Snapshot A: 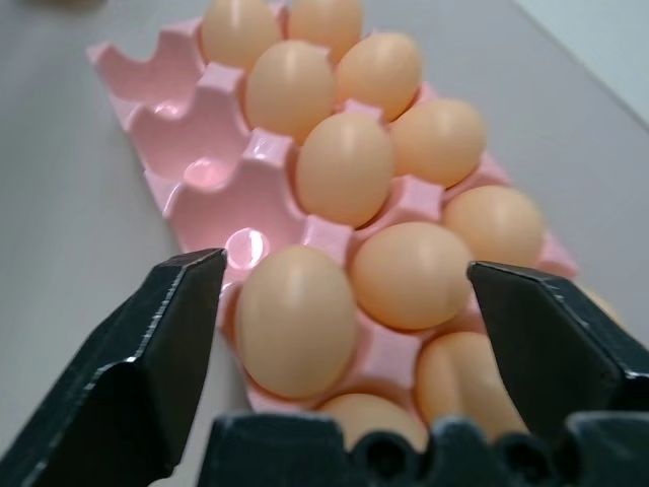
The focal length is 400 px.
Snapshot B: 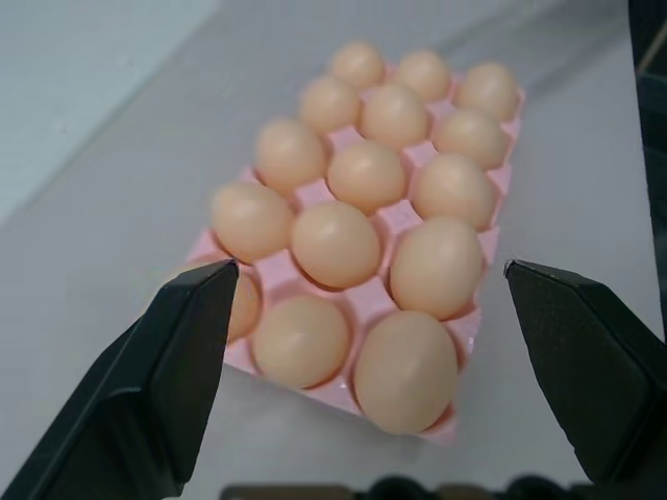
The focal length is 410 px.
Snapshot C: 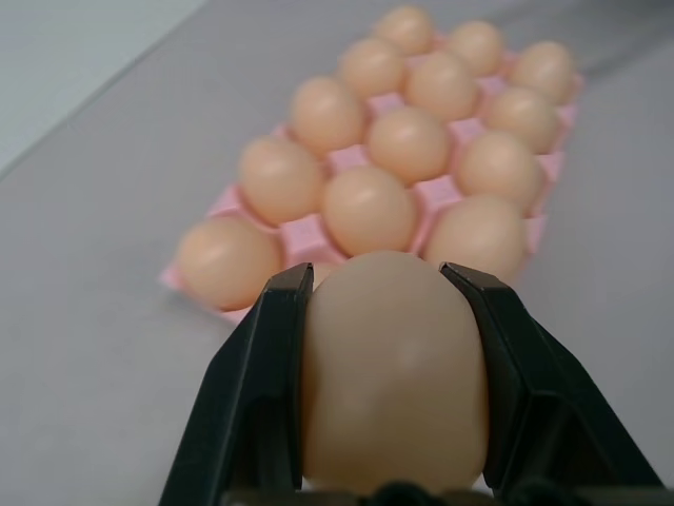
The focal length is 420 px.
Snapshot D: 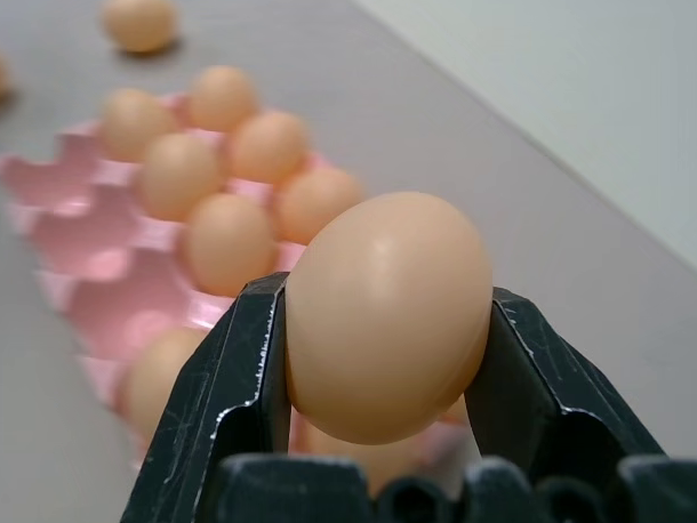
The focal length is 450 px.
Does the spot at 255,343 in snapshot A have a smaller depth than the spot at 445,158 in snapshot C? Yes
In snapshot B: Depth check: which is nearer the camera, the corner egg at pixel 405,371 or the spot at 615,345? The spot at 615,345
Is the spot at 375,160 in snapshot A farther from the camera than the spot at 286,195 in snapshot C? No
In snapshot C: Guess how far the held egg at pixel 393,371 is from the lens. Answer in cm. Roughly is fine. 7 centimetres
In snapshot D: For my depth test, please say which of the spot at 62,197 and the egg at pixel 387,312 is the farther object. The spot at 62,197
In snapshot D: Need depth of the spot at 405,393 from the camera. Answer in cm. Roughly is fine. 7 centimetres
